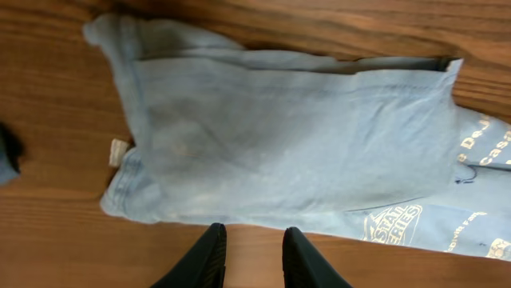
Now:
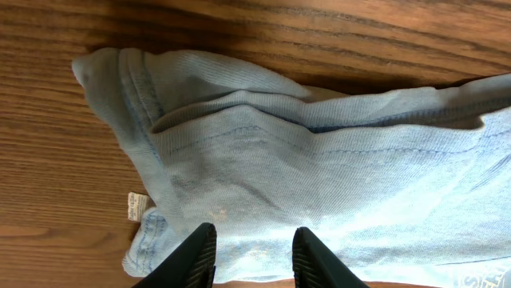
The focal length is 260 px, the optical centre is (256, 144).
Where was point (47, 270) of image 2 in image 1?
[89, 232]
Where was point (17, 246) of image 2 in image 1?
[71, 209]
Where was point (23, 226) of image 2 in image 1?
[81, 190]
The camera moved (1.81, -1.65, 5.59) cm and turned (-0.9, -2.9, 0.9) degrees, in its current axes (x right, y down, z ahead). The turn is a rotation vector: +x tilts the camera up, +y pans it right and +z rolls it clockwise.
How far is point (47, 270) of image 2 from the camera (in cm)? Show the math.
Same point in image 1: (89, 232)
Lens distortion: small
Without the rotation = (89, 232) rotated by (0.9, 2.9, -0.9) degrees = (109, 227)
Disparity in x = 109 − 47 = 62 px
Pixels from centre = 109 − 256 = -147 px
Depth = (focal length × move right − pixels from centre × move ahead) / disparity = (260 × 1.81 − (-147) × 5.59) / 62 = (470.6 − (-821.73)) / 62 = 1292.33 / 62 = 20.8 cm
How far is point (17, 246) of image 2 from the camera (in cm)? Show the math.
Same point in image 1: (71, 209)
Lens distortion: small
Without the rotation = (71, 209) rotated by (0.9, 2.9, -0.9) degrees = (92, 205)
Disparity in x = 92 − 17 = 75 px
Pixels from centre = 92 − 256 = -164 px
Depth = (focal length × move right − pixels from centre × move ahead) / disparity = (260 × 1.81 − (-164) × 5.59) / 75 = (470.6 − (-916.76)) / 75 = 1387.36 / 75 = 18.5 cm
